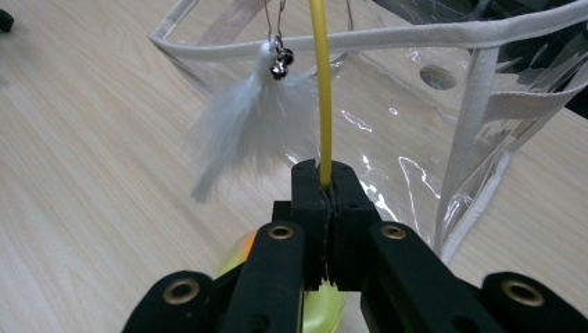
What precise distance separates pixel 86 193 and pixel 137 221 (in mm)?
58

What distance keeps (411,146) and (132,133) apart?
30.2 centimetres

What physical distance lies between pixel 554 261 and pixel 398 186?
0.16 m

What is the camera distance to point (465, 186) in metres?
0.31

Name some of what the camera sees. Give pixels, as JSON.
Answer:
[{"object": "clear bag", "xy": [444, 125]}]

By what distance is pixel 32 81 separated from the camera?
0.34 meters

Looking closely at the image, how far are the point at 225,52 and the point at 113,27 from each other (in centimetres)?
32.1

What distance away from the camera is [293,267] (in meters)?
0.06

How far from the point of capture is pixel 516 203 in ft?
1.02

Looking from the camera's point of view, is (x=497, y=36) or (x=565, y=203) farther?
(x=565, y=203)

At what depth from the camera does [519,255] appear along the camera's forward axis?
0.924 feet

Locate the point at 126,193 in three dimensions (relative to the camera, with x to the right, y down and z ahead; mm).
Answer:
(-155, 25, 278)

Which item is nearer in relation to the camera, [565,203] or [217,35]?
[217,35]

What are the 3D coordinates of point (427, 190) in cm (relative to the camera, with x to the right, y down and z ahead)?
(13.9, 2.5, 31.0)

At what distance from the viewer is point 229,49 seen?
0.591ft

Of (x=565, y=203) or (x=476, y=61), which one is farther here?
(x=565, y=203)

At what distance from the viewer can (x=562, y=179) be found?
13.18 inches

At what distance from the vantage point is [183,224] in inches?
10.57
